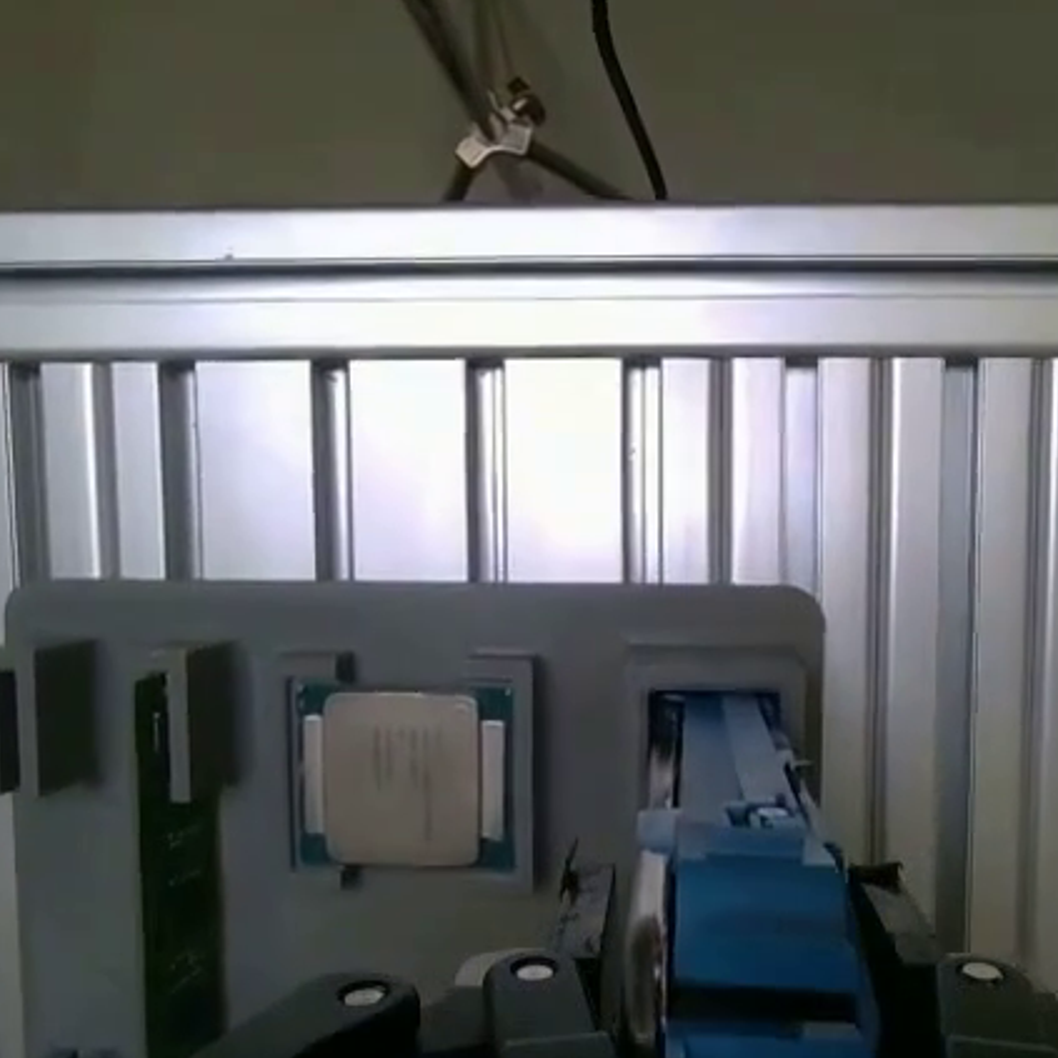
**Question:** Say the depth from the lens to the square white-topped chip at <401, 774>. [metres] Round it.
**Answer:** 0.23m.

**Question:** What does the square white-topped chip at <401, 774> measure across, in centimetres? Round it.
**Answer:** 4cm.

